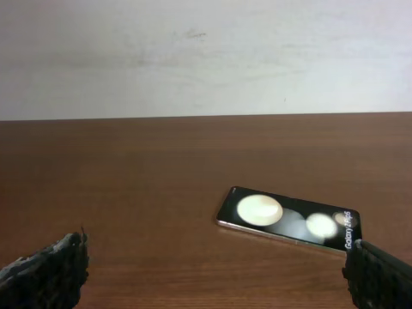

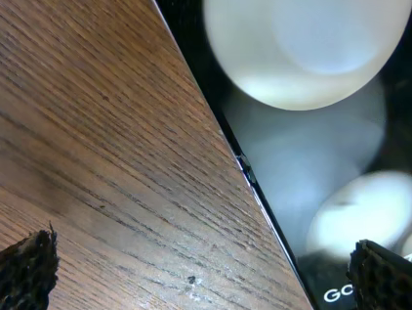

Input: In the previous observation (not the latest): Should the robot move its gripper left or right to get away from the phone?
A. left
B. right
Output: A.
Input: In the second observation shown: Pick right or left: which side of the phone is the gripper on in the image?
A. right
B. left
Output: B.
